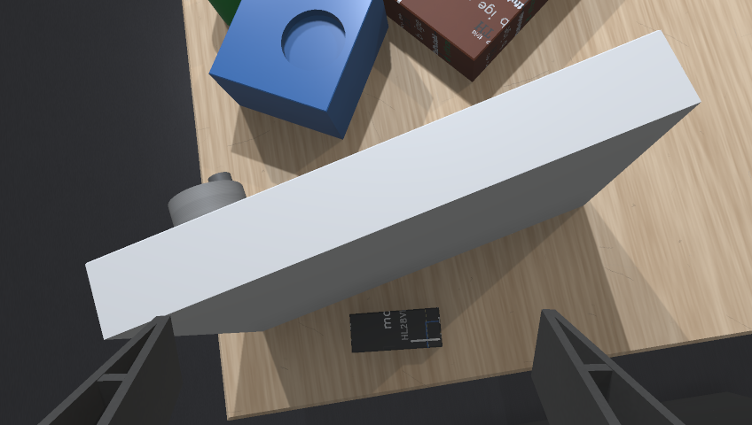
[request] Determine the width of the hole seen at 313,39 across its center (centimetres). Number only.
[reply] 3.8
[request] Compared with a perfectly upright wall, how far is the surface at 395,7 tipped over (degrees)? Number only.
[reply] 0
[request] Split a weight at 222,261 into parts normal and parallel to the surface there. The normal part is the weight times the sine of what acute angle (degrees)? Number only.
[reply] 90
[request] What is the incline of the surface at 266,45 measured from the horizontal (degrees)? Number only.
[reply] 0
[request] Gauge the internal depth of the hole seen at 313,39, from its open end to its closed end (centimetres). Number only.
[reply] 0.6
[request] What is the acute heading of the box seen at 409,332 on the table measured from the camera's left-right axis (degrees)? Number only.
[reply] 4
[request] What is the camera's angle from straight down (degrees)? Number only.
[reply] 14
